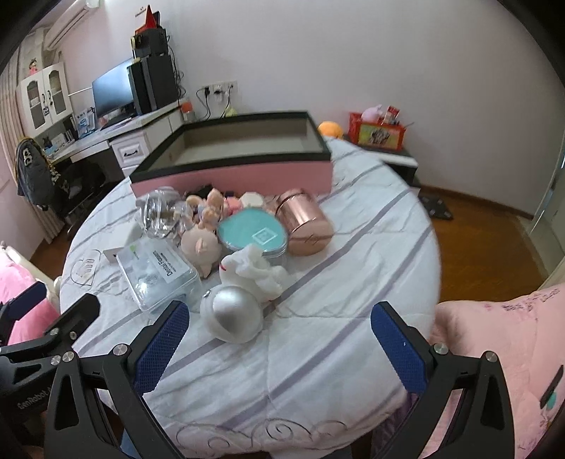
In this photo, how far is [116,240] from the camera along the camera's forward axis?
0.210 metres

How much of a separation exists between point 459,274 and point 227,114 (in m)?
1.687

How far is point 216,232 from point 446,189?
6.496ft

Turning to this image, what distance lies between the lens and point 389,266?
0.624 ft

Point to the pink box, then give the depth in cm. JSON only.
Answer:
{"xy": [233, 176], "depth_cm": 25.8}

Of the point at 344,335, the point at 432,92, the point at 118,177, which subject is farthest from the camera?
the point at 118,177

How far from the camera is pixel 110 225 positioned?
0.852 feet

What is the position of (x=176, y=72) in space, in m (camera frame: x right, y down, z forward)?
(-0.704, -1.163, 1.027)

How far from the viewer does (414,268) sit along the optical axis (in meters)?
0.185

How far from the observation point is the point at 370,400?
0.377 feet

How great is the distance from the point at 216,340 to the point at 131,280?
9.1 cm

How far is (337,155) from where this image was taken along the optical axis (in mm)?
353

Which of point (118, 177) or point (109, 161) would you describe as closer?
point (109, 161)

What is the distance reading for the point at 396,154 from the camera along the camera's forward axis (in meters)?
1.074

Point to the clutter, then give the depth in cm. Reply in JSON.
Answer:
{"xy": [225, 244], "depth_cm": 18.6}

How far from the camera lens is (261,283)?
0.152 m

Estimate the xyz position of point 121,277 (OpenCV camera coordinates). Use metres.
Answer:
(-0.175, 0.040, 0.194)

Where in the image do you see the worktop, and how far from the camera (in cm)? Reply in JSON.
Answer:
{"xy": [352, 254], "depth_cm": 20.4}

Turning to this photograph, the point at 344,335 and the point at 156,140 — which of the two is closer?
the point at 344,335
